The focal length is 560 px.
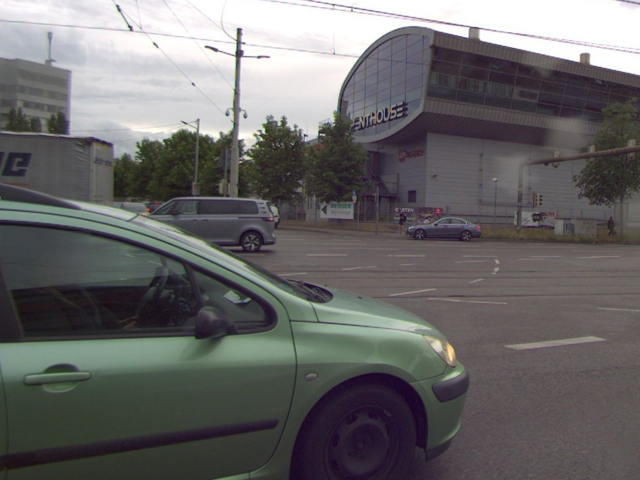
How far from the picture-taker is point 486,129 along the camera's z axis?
51133 millimetres

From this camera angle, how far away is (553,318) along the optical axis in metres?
8.01

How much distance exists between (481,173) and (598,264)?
36.7m

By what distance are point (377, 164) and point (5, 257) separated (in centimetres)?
5858

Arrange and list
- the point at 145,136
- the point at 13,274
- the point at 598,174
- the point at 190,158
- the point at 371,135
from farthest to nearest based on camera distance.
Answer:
the point at 145,136, the point at 190,158, the point at 371,135, the point at 598,174, the point at 13,274

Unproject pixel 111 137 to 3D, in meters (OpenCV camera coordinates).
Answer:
(-8.01, -3.89, 23.38)

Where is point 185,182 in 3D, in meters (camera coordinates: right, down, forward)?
(-14.44, -6.20, 64.64)

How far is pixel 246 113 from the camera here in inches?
1216

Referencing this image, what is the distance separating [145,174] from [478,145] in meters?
40.9

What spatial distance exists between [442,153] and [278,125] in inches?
606

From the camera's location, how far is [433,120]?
160 ft

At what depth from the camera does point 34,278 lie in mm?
2394

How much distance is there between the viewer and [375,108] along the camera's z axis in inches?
2151

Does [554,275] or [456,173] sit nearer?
[554,275]

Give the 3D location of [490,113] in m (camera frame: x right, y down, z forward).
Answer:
(15.30, -10.98, 48.46)

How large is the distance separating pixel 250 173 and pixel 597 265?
128 ft

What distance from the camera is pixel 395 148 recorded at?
56679mm

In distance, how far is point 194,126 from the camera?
6055 cm

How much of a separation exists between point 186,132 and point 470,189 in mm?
33434

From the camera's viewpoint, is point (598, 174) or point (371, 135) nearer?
point (598, 174)

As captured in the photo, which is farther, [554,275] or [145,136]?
[145,136]

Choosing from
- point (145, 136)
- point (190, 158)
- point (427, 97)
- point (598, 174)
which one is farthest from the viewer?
point (145, 136)

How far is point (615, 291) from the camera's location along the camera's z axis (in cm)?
1169
